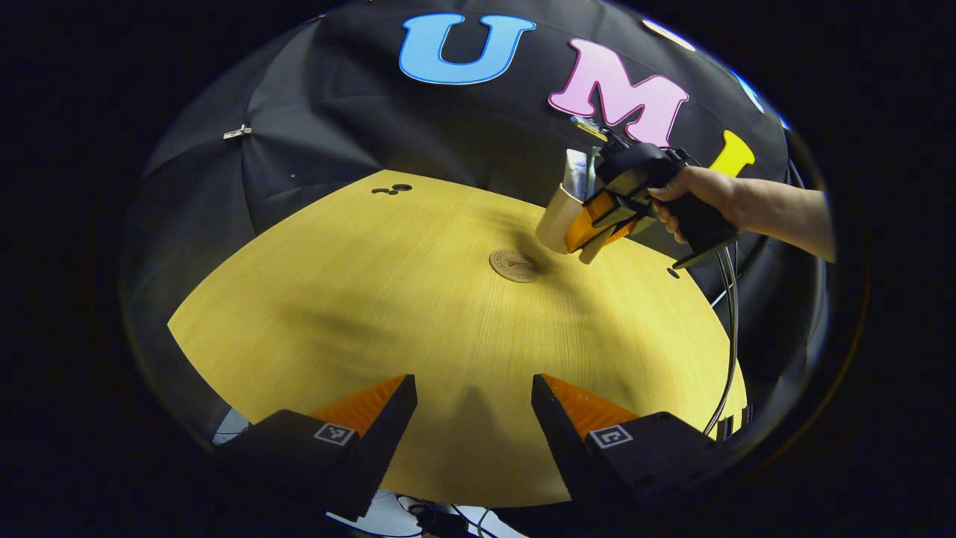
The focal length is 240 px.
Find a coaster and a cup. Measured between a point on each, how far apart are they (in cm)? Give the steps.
Coaster: pixel (514, 265), depth: about 40.1 cm
Cup: pixel (556, 218), depth: about 31.3 cm
Difference across the image: about 8.7 cm
Depth difference = 40.1 - 31.3 = 8.8 cm
Straight-line distance = sqrt(difference across the image^2 + depth difference^2) = sqrt(8.7^2 + 8.8^2) = 12.4 cm
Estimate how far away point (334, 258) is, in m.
0.314
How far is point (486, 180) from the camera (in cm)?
64.5
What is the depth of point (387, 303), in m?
0.278
